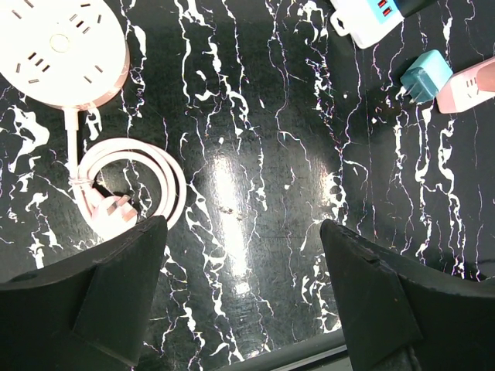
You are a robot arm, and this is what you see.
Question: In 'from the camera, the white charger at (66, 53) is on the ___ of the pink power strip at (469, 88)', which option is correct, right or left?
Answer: left

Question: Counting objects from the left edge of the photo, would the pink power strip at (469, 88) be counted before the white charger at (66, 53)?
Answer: no

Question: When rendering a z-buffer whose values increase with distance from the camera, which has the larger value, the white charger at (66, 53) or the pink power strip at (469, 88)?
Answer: the pink power strip

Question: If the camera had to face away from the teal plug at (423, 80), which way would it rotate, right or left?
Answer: left

